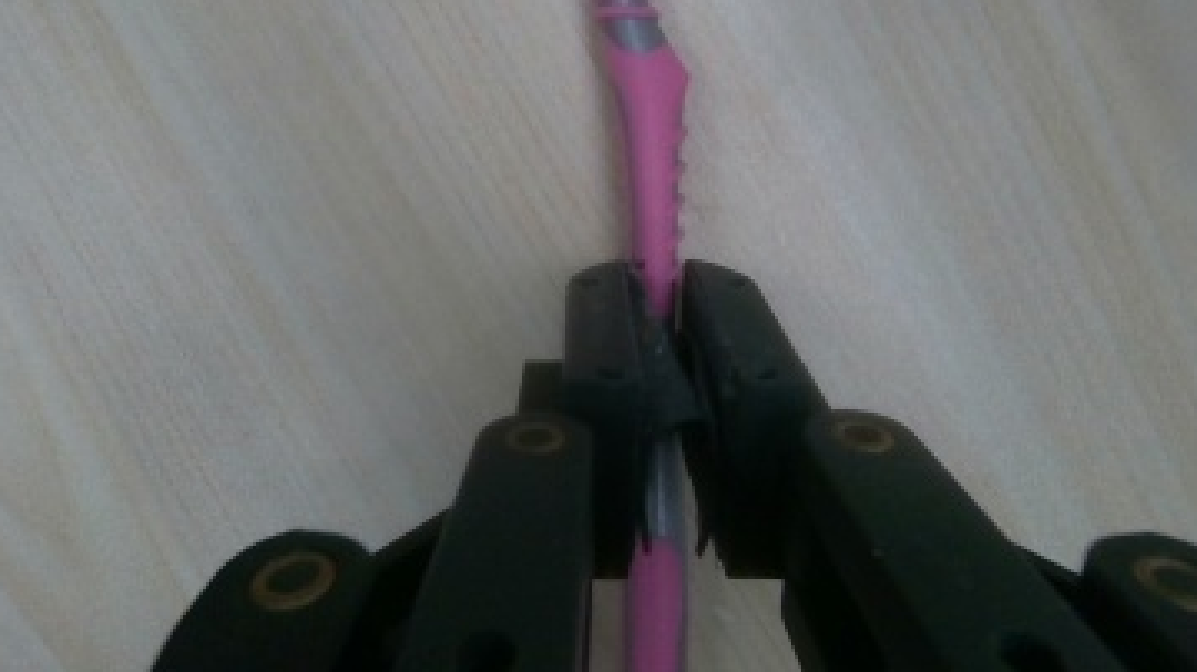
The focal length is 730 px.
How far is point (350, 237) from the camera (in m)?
0.12
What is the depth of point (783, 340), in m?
0.08
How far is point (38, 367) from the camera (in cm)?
11.6
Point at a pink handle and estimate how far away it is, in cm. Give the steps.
Pixel: (650, 74)
Edge pixels: (648, 51), (648, 307)
Size in the image = 307 - 51 = 256 px
Real size: about 3.4 cm
Distance = focal length * real size / size in the image = 730 * 3.4 / 256 = 9.7 cm
